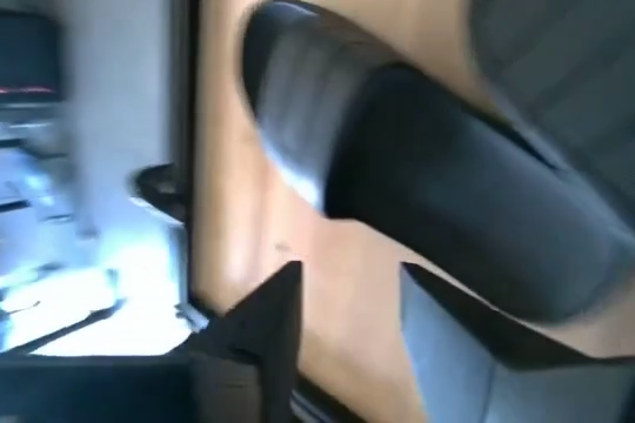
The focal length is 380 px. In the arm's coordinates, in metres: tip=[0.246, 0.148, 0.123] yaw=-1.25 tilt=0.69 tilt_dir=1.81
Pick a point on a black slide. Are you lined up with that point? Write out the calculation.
Black slide: pixel (474, 201)
Going straight down, the gripper lands at: (498, 193)
Error right in the image ≈ -0.012 m
Error up in the image ≈ -0.007 m
Image right, in the arm's axes = (cos(yaw), sin(yaw)) = (cos(-1.25), sin(-1.25)) = (0.315, -0.949)
Image up, in the arm's axes = (-sin(yaw), cos(yaw)) = (0.949, 0.315)
Move = error right × image right + error up × image up = -0.012 × (0.315, -0.949) + (-0.007) × (0.949, 0.315) = (-0.010, 0.009) m
New position = tip + move = (0.246, 0.148) + (-0.010, 0.009) = (0.236, 0.157) m
Distance to move = √((-0.010)² + 0.009²) = 0.013 m
Lined up (within 0.02 m)? 0.013 < 0.02, so yes
